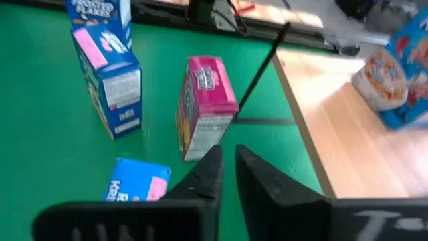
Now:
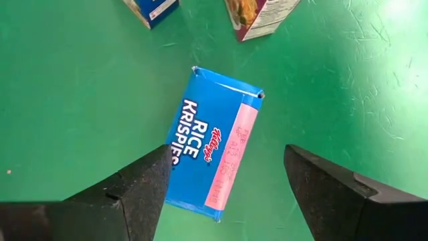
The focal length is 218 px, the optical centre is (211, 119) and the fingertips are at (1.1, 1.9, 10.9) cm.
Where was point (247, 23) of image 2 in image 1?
[185, 146]
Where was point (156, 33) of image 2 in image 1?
[117, 143]
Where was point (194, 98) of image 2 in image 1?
[118, 178]
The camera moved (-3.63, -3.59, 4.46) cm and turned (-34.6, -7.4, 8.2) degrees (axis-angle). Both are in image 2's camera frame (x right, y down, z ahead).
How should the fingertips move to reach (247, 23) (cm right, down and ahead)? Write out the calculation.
Match in image 1: (185, 146)
Lens distortion: small
Corrected for the turn = (185, 146) rotated by (34.6, 7.4, -8.2) degrees = (207, 8)
Disparity in x = 207 - 247 = -40 px
Pixels from centre = 207 - 211 = -4 px
Depth = (focal length · move right - pixels from centre · move ahead) / disparity = (218 · (-3.63) - (-4) · 4.46) / (-40) = (-791.34 - (-17.84)) / (-40) = -773.5 / (-40) = 19.3 cm
Right of the camera = (x - centre x) · depth / focal length = (247 - 211) · 19.3 / 218 = 3.2 cm
Down from the camera = (y - centre y) · depth / focal length = (23 - 119) · 19.3 / 218 = -8.5 cm
Offset = (right, down, depth) - fingertips = (3.2, -8.5, 19.3) - (1.1, 1.9, 10.9) = (2.1, -10.4, 8.4) cm
Is that point where the fingertips would close? no
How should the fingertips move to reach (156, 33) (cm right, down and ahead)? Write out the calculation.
Match in image 1: (117, 143)
Lens distortion: small
Corrected for the turn = (117, 143) rotated by (34.6, 7.4, -8.2) degrees = (136, 17)
Disparity in x = 136 - 156 = -20 px
Pixels from centre = 136 - 211 = -75 px
Depth = (focal length · move right - pixels from centre · move ahead) / disparity = (218 · (-3.63) - (-75) · 4.46) / (-20) = (-791.34 - (-334.5)) / (-20) = -456.84 / (-20) = 22.8 cm
Right of the camera = (x - centre x) · depth / focal length = (156 - 211) · 22.8 / 218 = -5.8 cm
Down from the camera = (y - centre y) · depth / focal length = (33 - 119) · 22.8 / 218 = -9.0 cm
Offset = (right, down, depth) - fingertips = (-5.8, -9.0, 22.8) - (1.1, 1.9, 10.9) = (-6.9, -10.9, 11.9) cm
Is that point where the fingertips would close? no
